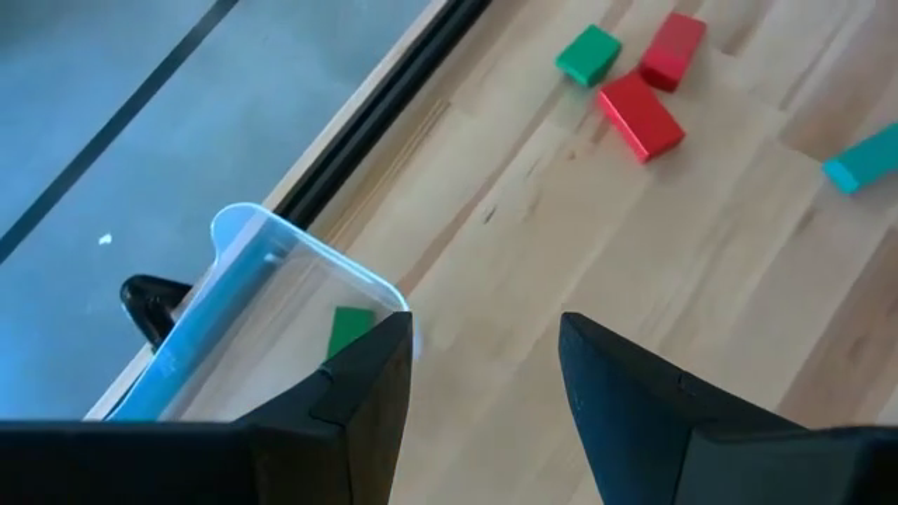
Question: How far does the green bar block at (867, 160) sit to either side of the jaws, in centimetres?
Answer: 25.0 centimetres to the right

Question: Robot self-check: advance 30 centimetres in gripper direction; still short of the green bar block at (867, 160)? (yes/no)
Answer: No

